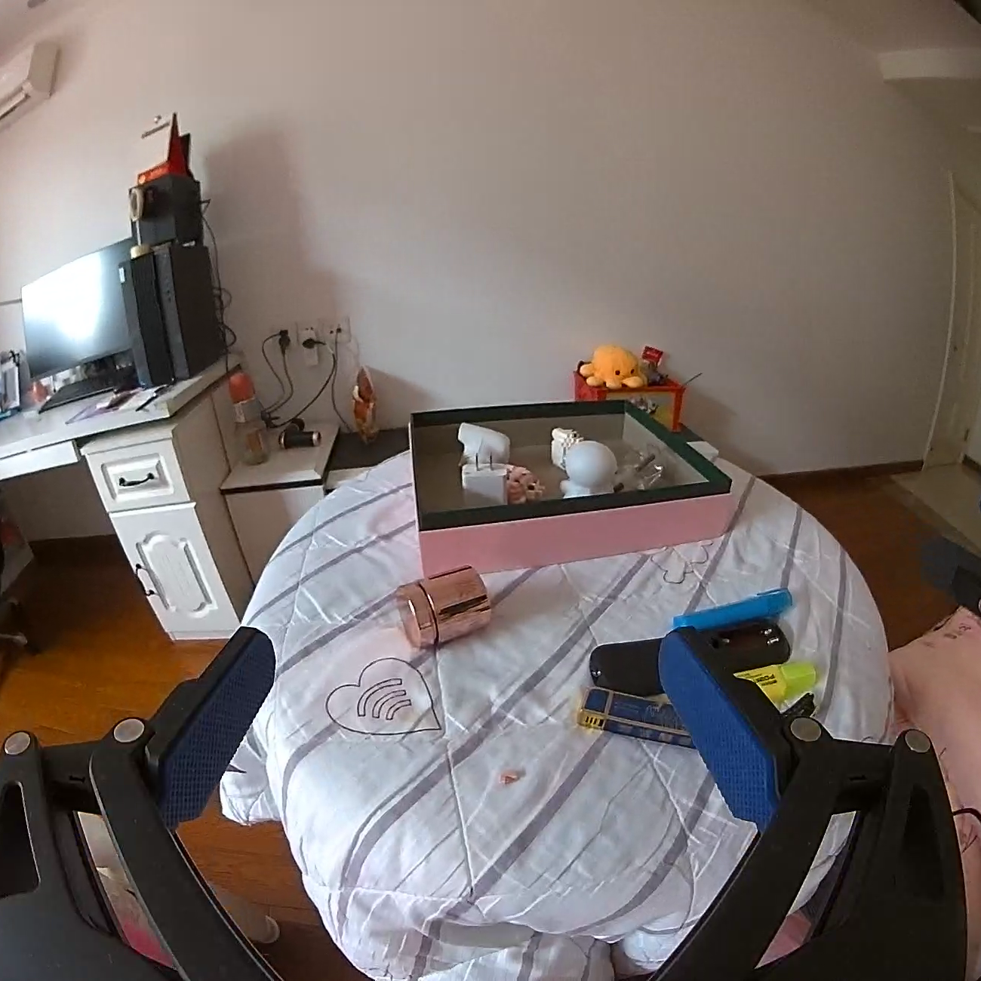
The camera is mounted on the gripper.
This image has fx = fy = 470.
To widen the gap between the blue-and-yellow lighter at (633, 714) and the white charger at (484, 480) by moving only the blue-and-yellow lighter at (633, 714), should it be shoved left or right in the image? right
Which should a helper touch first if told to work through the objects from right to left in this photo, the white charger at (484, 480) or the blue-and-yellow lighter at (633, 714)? the blue-and-yellow lighter
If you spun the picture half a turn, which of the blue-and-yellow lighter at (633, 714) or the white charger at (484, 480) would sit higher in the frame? the blue-and-yellow lighter
